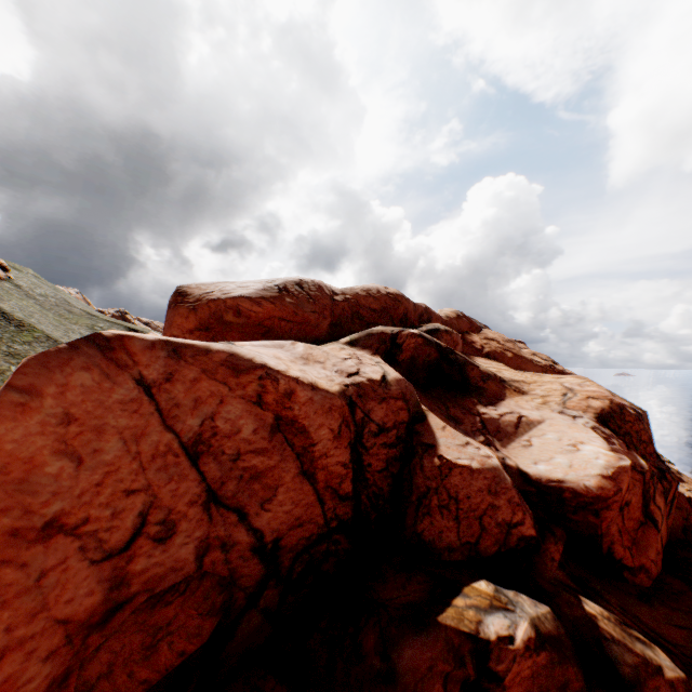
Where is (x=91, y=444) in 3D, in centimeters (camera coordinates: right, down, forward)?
(-716, 278, 973)

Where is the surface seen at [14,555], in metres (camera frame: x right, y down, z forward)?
(-7.80, 4.93, 8.15)

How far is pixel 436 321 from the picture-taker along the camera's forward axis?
32.8 meters

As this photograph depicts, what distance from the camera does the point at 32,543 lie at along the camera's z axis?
27.8 ft

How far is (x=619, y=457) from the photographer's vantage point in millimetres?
16297

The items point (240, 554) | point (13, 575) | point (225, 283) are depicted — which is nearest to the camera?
point (13, 575)

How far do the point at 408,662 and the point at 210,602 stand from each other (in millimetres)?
6427

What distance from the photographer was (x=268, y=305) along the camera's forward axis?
23.7 m

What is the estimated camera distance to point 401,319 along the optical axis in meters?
29.2

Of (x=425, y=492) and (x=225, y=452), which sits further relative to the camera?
(x=425, y=492)

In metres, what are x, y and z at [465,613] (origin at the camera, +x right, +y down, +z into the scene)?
(3.80, 8.50, 10.99)

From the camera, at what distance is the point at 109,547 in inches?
382

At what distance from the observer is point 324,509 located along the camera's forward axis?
1469 centimetres

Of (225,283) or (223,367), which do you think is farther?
(225,283)

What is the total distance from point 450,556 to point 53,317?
6807 centimetres

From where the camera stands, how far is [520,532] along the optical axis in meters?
14.1

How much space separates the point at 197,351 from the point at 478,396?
16904 millimetres

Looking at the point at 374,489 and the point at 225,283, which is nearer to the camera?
the point at 374,489

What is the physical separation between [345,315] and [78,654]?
72.1 ft

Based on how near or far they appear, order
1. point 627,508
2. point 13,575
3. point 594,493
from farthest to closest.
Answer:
1. point 627,508
2. point 594,493
3. point 13,575

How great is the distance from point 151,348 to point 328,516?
9.74 m

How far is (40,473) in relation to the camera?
8.82m

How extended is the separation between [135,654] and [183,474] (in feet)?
15.2
